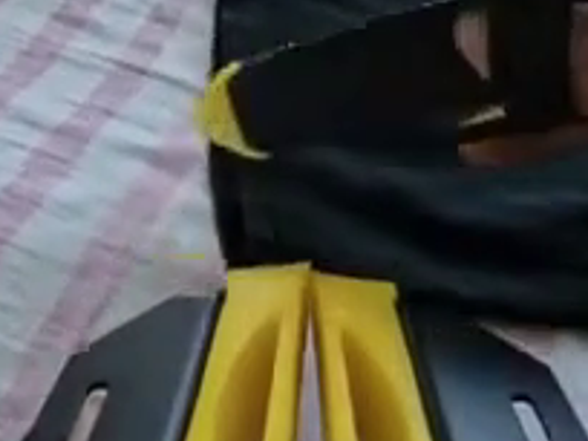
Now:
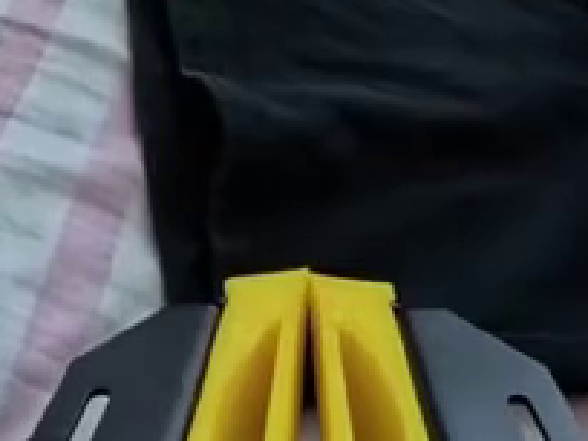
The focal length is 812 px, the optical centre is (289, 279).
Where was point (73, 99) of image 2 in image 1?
[160, 111]
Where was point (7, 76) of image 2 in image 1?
[113, 94]
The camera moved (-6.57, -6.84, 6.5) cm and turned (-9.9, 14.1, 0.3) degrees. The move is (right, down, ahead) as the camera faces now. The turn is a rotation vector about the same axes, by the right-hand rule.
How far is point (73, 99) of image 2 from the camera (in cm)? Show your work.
Same point in image 1: (160, 111)
Lens distortion: too large to triangulate
Depth by eye ≈ 20.2 cm
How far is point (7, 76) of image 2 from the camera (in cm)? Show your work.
Same point in image 1: (113, 94)
Lens distortion: too large to triangulate
Depth by eye ≈ 19.6 cm
